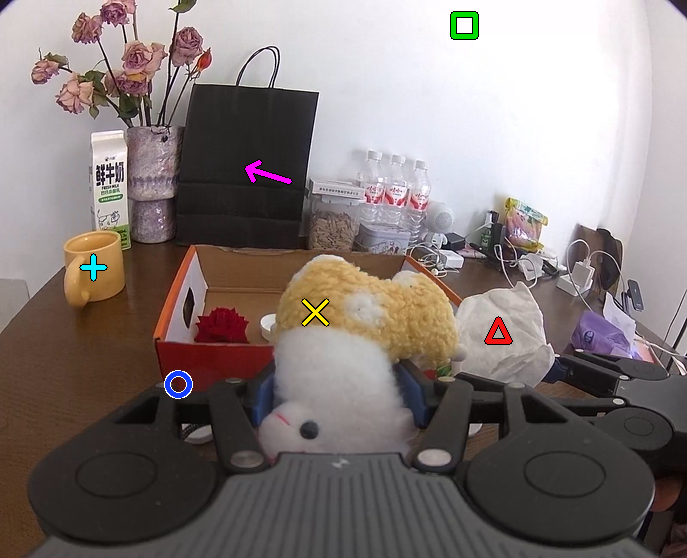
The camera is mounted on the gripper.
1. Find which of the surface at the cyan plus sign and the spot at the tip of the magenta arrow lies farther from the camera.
spot at the tip of the magenta arrow
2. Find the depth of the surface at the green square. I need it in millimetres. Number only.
603
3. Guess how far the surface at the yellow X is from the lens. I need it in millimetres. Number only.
133
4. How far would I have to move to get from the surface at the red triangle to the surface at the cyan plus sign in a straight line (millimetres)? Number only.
464
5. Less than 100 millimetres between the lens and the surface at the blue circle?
No.
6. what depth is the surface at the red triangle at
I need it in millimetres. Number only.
204
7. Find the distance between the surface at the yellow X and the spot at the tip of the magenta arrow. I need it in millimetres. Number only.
525
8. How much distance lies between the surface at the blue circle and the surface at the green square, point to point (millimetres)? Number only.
989
